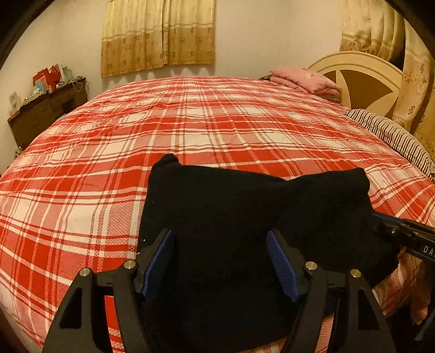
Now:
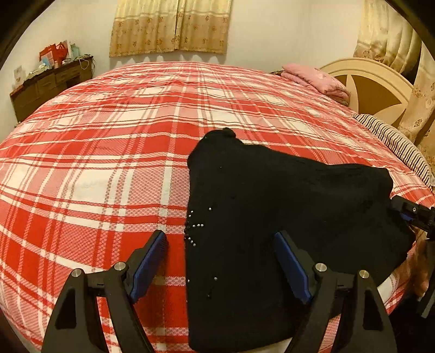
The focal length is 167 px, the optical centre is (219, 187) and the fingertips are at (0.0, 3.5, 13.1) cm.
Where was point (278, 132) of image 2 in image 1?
[250, 149]
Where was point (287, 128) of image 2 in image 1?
[261, 141]
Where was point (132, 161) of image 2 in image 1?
[110, 197]
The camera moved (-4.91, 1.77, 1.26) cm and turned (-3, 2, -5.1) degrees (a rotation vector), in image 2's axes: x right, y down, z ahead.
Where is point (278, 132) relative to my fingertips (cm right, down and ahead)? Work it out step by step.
Same point in image 1: (250, 149)
Lens distortion: too large to triangulate
Estimated depth ~ 25.0 cm
Right of the camera ~ 9.7 cm
Down from the camera ~ -8.9 cm
Offset = (right, down, depth) - fingertips = (9.7, -8.9, 25.0) - (0.0, 3.5, 13.1) = (9.7, -12.4, 11.9) cm
Between the fingers? no
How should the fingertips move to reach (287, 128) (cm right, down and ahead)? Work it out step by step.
Same point in image 1: (261, 141)
Lens distortion: too large to triangulate
Estimated depth ~ 27.2 cm
Right of the camera ~ 12.4 cm
Down from the camera ~ -10.8 cm
Offset = (right, down, depth) - fingertips = (12.4, -10.8, 27.2) - (0.0, 3.5, 13.1) = (12.4, -14.3, 14.1) cm
Between the fingers? no
